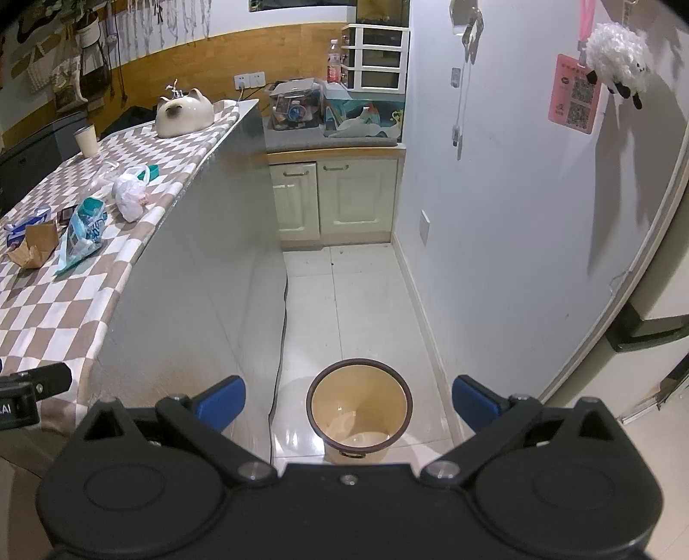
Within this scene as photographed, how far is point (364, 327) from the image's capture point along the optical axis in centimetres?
122.7

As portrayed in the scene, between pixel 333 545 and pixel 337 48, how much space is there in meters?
1.585

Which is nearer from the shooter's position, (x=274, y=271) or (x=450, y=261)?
(x=450, y=261)

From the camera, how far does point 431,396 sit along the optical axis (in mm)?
1017

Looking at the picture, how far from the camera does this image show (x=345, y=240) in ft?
5.121

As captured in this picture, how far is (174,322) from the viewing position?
386mm

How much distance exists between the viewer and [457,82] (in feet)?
2.215

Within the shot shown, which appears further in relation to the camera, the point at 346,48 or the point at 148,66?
the point at 148,66

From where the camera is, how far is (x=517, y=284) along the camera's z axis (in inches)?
22.41

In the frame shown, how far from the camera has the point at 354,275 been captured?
1437 millimetres

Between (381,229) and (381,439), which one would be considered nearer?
(381,439)

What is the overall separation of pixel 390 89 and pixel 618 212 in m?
1.096

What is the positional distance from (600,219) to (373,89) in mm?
1077

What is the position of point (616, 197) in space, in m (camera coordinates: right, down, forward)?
(0.341, -0.131, 0.292)

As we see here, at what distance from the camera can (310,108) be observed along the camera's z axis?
1.284 m

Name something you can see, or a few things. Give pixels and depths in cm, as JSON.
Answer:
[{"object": "white wall", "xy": [517, 194], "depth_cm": 53.4}, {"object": "tiled floor", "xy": [358, 293], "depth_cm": 135.8}, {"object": "yellow trash bin", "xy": [360, 405], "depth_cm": 93.4}]

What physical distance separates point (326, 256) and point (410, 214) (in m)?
0.473

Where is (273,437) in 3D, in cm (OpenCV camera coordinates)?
(-24.4, 43.0, 90.7)
